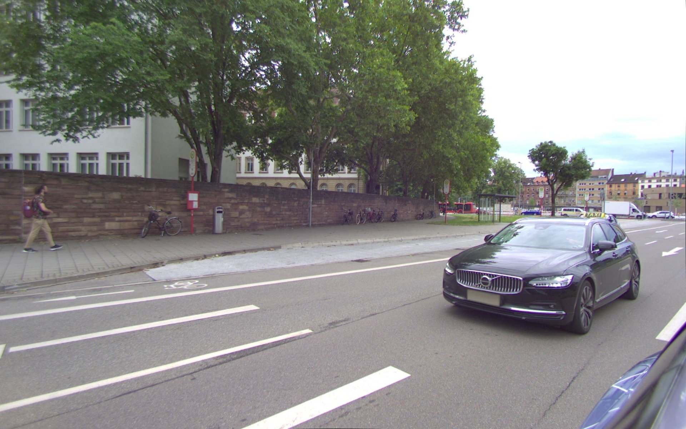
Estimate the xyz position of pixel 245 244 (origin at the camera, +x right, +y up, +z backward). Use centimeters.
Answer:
(-335, -120, -1287)

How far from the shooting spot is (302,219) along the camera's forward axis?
69.1 ft

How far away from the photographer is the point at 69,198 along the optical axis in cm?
1213

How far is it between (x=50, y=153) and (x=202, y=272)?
2219 centimetres

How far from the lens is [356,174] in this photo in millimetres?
61647

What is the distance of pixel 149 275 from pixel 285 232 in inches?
357

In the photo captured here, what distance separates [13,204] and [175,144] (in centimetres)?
1336

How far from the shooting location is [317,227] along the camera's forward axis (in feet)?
68.3

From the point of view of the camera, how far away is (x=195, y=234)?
49.9 feet

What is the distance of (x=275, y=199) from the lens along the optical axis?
19273mm

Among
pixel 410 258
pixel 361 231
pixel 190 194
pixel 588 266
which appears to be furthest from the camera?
pixel 361 231

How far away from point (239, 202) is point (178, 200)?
3.11 metres

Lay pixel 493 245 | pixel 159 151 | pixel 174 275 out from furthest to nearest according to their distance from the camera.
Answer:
pixel 159 151 → pixel 174 275 → pixel 493 245

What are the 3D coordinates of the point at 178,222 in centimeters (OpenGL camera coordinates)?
(-674, -48, -1490)

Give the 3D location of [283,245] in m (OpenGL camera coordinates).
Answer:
(-2.04, -1.26, -13.27)

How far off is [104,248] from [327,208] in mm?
13757

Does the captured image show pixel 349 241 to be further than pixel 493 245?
Yes

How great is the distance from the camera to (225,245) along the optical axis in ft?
41.2

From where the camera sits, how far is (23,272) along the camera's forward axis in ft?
24.2

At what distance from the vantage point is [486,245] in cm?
600

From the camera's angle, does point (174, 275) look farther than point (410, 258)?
No

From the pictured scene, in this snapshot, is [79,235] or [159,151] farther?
[159,151]

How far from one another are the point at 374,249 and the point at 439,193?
140 ft
